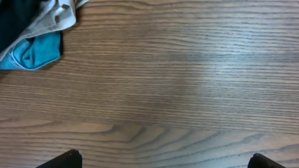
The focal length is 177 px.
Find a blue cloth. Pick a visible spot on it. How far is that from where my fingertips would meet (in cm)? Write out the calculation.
Where the fingertips would meet: pixel (164, 160), depth ~ 9.5 cm
Blue cloth: pixel (31, 51), depth ~ 20.7 cm
Forward = object depth - fingertip depth = 20.7 - 9.5 = 11.2 cm
Right of the fingertips ~ -15.9 cm
Down from the fingertips ~ -8.9 cm
Straight-line distance = sqrt(forward**2 + right**2 + down**2) = sqrt(11.2**2 + (-15.9)**2 + (-8.9)**2) = 21.4 cm
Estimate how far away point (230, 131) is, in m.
0.210
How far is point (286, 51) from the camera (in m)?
0.191
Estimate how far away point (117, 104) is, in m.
0.229
